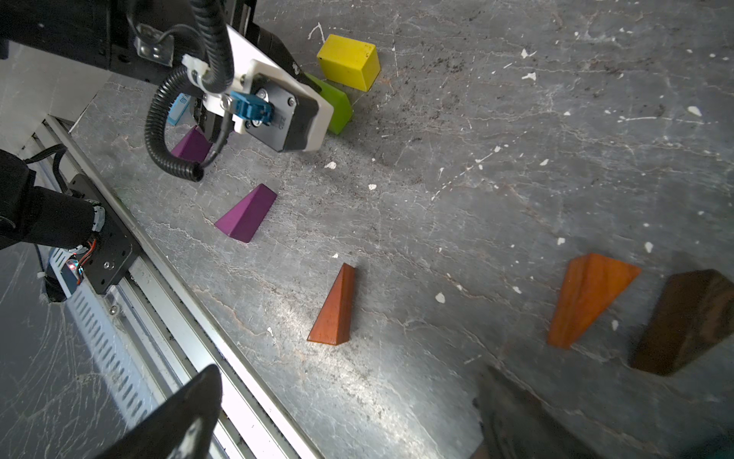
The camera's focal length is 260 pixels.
How far does the orange block @ (600, 276) sit to either side of the jaws, in centimeters? Positive means right. Answer: +14.9
Going 2.8cm along the direction the fingers point: short of the orange block @ (600, 276) still? Answer: Yes
